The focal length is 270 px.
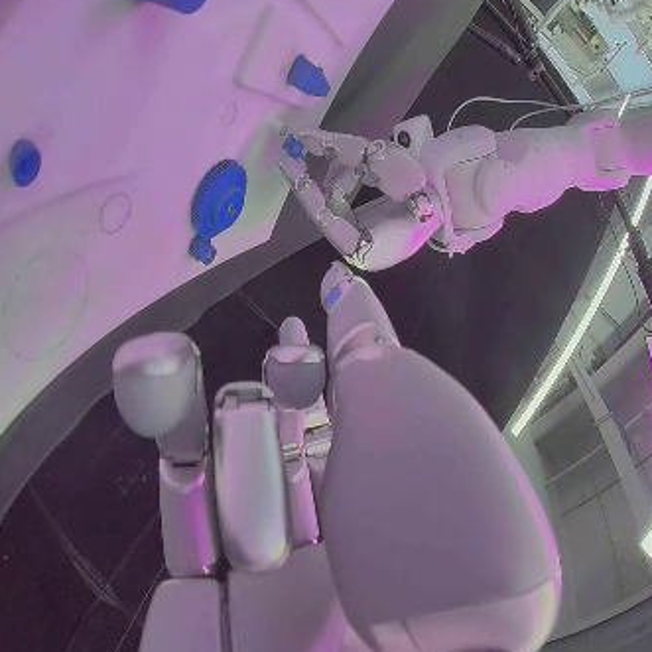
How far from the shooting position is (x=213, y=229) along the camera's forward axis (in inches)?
9.33

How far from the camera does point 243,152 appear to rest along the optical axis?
0.234 metres

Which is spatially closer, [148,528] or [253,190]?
[253,190]

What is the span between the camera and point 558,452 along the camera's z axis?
1.971 m

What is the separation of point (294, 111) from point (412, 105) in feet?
1.705

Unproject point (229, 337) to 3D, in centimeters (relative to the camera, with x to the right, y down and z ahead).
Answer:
(-32.7, 2.6, 87.7)

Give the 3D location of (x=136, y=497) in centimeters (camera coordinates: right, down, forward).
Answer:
(-52.5, 33.9, 56.0)

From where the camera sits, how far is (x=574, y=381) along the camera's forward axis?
205.6 cm

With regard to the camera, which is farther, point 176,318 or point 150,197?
point 176,318

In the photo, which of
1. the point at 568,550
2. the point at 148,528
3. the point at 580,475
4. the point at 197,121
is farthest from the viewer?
the point at 580,475

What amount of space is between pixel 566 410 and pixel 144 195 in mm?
3410

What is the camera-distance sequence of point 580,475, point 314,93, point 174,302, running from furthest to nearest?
point 580,475
point 174,302
point 314,93

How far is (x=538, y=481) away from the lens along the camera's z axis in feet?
6.059

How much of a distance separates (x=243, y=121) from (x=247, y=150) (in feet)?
0.107

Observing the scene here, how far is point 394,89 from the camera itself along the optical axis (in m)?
0.448

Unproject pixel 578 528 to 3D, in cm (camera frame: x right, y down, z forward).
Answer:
(226.8, 140.4, 137.3)

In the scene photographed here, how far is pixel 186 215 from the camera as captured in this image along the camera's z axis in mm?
218

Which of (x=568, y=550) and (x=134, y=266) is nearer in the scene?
(x=134, y=266)

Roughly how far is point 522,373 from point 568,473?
2046 mm

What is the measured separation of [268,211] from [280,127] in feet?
0.375

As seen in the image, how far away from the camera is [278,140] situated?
270 mm

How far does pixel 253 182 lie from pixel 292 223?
0.189m

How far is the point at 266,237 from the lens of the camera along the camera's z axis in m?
0.406
